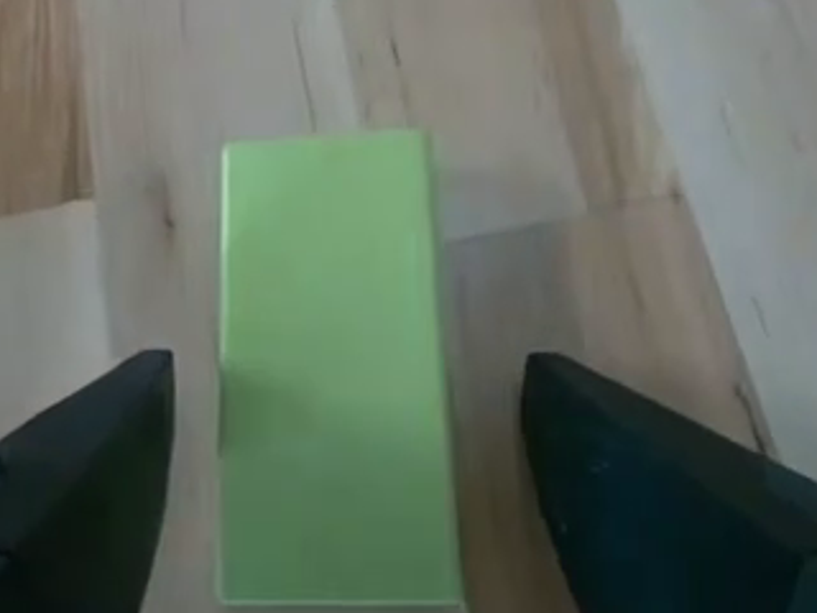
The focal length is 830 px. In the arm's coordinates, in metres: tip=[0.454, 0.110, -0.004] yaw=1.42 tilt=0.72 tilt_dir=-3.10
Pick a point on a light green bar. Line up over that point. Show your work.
Light green bar: pixel (333, 371)
Going straight down, the gripper lands at: (363, 394)
Gap right in the picture ≈ -0.003 m
Gap up in the picture ≈ 0.001 m
Picture right, in the arm's axes = (cos(yaw), sin(yaw)) = (cos(1.42), sin(1.42)) = (0.150, 0.989)
Picture up, in the arm's axes = (-sin(yaw), cos(yaw)) = (-0.989, 0.150)
Move = gap right × picture right + gap up × picture up = -0.003 × (0.150, 0.989) + 0.001 × (-0.989, 0.150) = (-0.001, -0.003) m
Goal = tip + move = (0.454, 0.110) + (-0.001, -0.003) = (0.453, 0.107) m
Length of the move = √((-0.001)² + (-0.003)²) = 0.003 m
Already lined up (within 0.02 m)? 0.003 < 0.02, so yes
